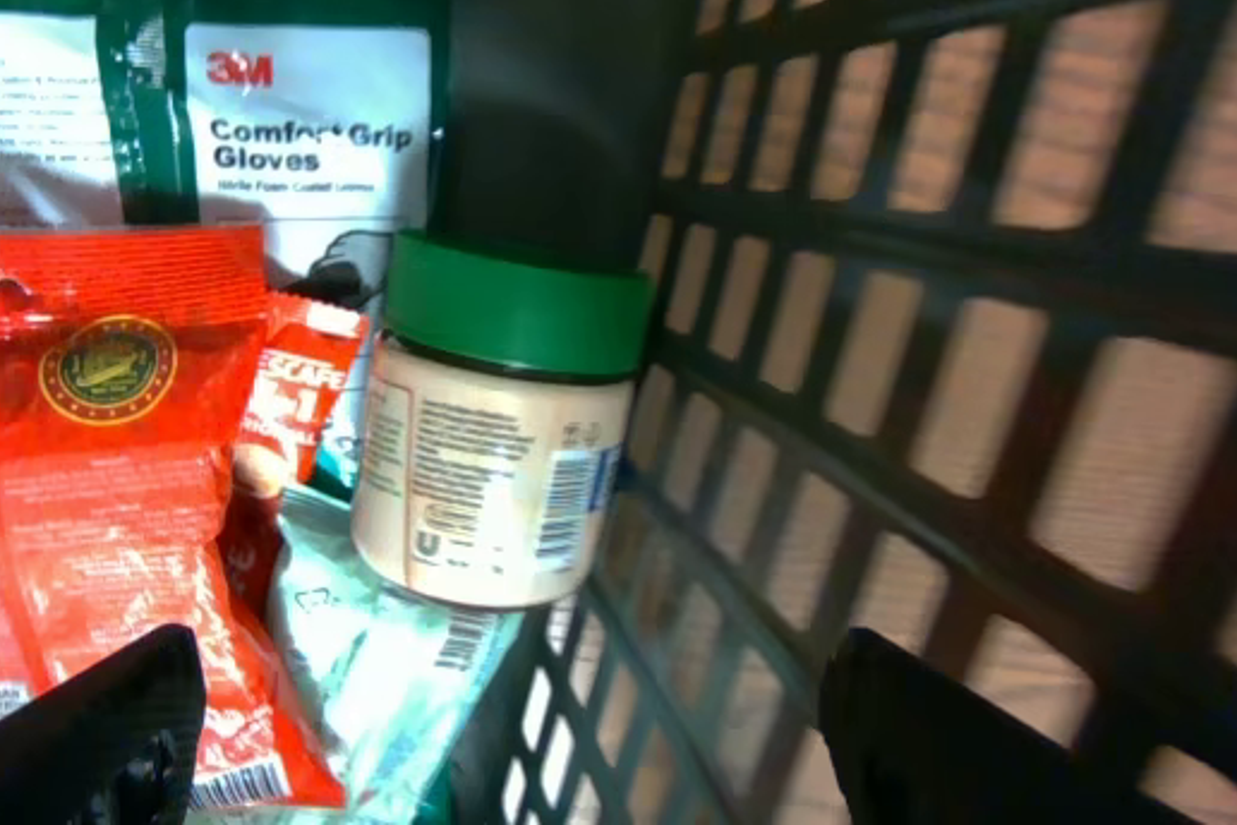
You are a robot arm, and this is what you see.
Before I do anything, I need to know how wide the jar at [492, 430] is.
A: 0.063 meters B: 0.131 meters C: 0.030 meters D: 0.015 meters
A
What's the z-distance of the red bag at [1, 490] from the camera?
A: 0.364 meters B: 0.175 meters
B
